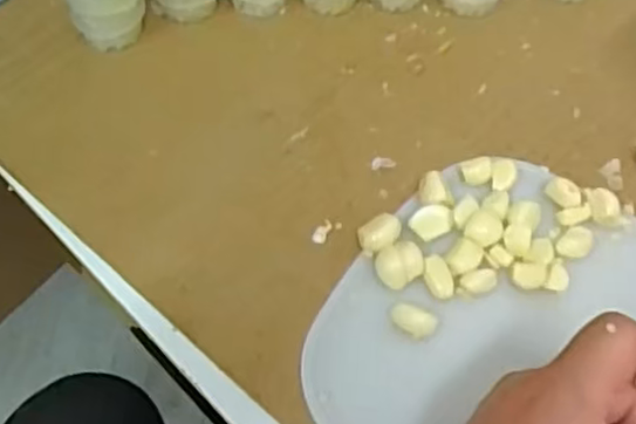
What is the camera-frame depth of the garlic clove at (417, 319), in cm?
40.4
